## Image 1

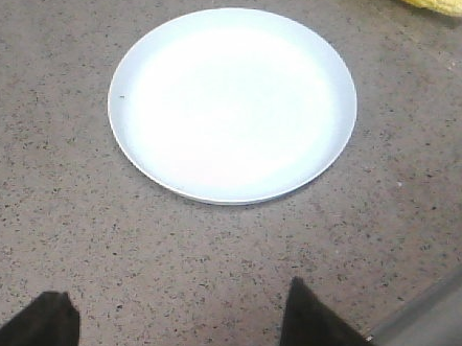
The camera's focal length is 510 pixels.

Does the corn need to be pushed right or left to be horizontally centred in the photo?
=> left
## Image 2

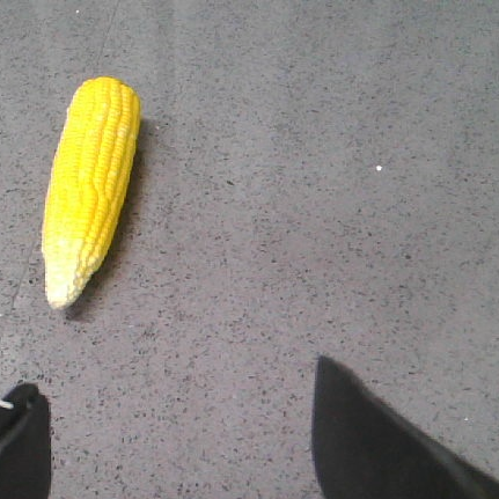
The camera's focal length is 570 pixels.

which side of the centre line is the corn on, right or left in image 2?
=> left
